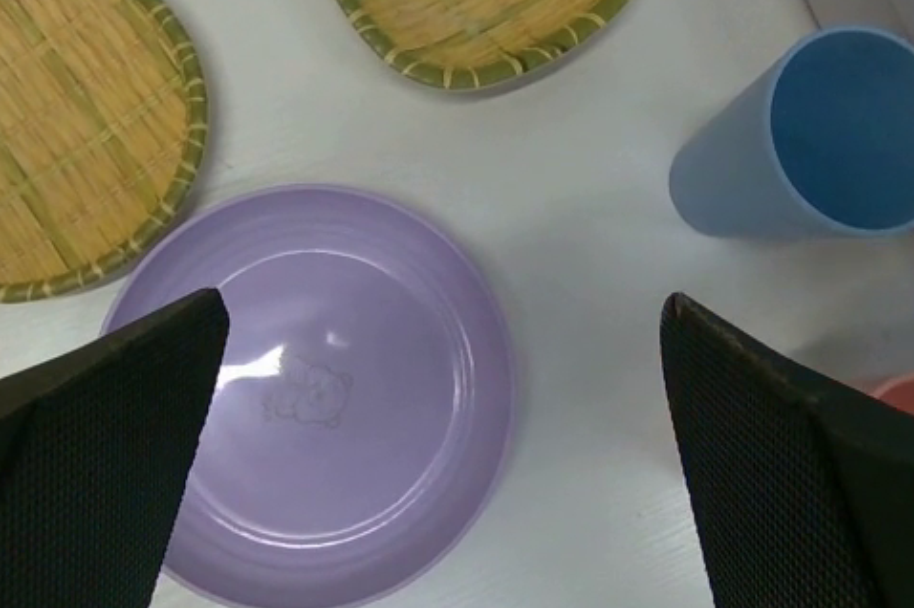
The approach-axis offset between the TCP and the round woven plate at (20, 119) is 18.9 cm.
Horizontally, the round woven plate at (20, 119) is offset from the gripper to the left.
